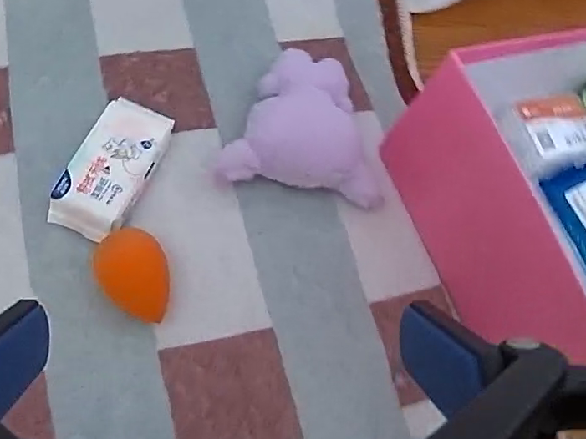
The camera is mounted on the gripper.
Reading the image from its top edge downward, does the orange egg-shaped sponge come before the purple plush toy?
no

Would shoving the orange egg-shaped sponge leftward bring it closer to the middle of the picture?
no

In the image, which direction should the orange egg-shaped sponge be nudged to increase its distance from the purple plush toy, left or right?
left

To push the pink box at (515, 280) off the farther of the photo's left and right edges, which side of it do I poke, left or right?
right

